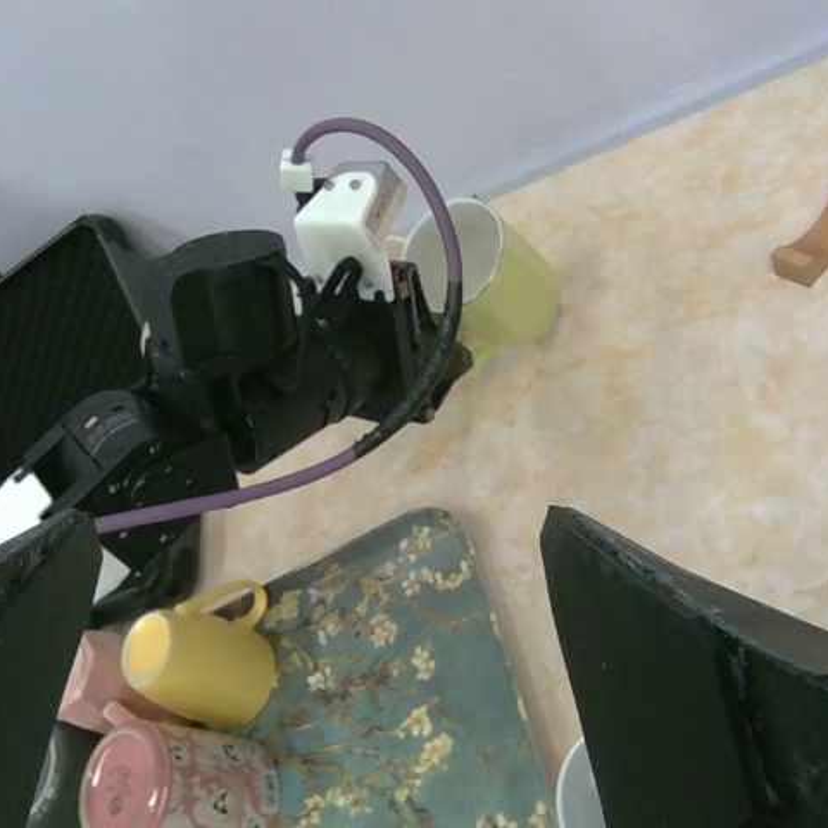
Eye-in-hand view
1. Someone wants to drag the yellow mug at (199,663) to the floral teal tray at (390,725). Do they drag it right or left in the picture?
Right
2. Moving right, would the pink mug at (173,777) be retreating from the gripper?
No
